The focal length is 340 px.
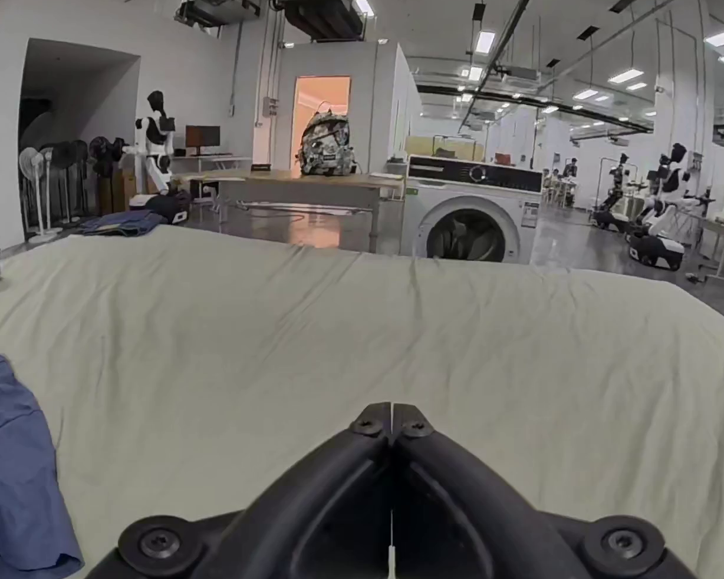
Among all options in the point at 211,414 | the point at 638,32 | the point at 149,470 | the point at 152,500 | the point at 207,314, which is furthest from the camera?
the point at 638,32

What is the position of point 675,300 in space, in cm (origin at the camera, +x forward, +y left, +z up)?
(62.3, -82.2, -5.0)

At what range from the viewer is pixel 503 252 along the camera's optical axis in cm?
136.7

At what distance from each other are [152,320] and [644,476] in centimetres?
68.4

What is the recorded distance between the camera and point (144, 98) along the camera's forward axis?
3.759 meters

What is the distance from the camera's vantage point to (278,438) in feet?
1.014

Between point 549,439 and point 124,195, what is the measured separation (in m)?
5.322

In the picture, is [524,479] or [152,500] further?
[524,479]

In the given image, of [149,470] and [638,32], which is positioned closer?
[149,470]

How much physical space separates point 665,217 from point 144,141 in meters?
6.148

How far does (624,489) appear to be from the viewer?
219 mm

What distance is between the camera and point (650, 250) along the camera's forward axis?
2885 millimetres

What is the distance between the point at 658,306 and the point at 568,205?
23.135ft

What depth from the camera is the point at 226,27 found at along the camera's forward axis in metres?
4.785

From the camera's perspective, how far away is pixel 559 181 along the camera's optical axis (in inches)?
241.89

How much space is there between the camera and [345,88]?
18.902 ft

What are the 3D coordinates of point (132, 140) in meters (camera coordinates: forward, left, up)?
(3.847, 3.410, 2.059)

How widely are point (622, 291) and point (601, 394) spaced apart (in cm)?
49.7

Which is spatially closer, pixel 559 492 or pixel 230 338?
pixel 559 492

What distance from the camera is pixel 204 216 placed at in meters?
4.218

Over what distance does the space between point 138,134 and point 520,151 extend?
23.325 ft

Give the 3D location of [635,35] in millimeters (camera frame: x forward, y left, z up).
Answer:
(4008, -5752, 5317)

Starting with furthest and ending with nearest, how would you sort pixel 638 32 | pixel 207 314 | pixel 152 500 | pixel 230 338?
pixel 638 32
pixel 207 314
pixel 230 338
pixel 152 500
